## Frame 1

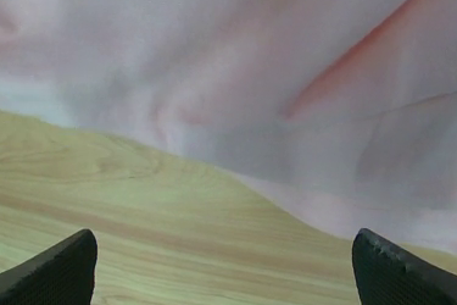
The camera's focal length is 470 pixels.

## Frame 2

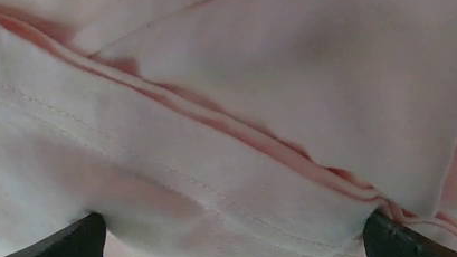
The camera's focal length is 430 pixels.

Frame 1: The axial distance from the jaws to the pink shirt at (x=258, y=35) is 8cm.
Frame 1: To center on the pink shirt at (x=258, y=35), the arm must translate right.
